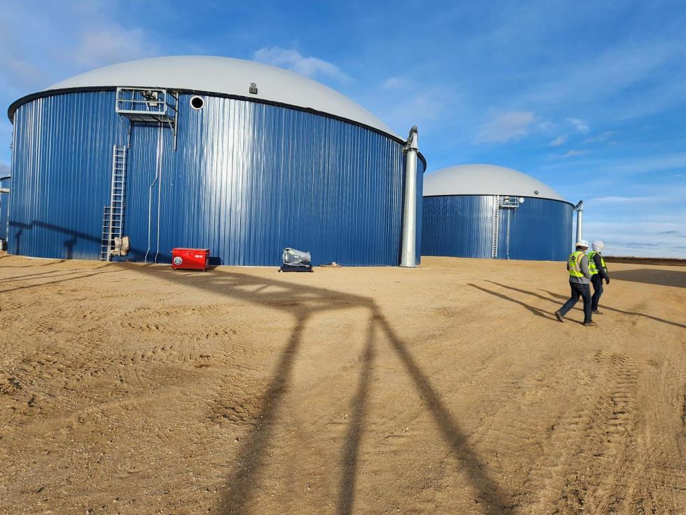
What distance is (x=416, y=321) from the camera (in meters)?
7.35

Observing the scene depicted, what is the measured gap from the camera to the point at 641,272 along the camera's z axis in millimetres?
23031

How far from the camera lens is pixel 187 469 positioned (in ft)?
9.38

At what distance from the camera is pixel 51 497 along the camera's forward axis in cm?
258

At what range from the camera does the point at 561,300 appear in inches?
413

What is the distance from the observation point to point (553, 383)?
14.5ft

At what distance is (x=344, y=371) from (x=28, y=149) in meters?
20.6

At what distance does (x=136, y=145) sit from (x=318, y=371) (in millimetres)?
15580

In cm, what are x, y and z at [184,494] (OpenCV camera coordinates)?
(-97, 146, 259)

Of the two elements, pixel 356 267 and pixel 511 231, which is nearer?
pixel 356 267

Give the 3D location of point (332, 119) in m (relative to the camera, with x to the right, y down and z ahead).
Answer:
(-0.42, -6.33, 18.44)

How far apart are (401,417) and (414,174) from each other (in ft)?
62.2

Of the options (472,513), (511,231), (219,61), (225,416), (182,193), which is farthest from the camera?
(511,231)

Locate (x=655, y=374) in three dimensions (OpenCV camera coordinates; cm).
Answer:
(378, 141, 469)

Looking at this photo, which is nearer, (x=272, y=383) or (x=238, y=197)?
(x=272, y=383)

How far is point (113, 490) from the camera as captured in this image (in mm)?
2622

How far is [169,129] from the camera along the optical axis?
16.7 metres

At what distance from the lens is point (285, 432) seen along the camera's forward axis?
11.0ft

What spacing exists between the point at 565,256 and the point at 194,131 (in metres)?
35.2

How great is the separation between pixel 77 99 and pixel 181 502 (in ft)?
64.3

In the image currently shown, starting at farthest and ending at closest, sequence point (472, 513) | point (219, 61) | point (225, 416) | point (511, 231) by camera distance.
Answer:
point (511, 231)
point (219, 61)
point (225, 416)
point (472, 513)

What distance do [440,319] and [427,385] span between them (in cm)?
351

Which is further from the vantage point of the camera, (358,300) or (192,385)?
(358,300)
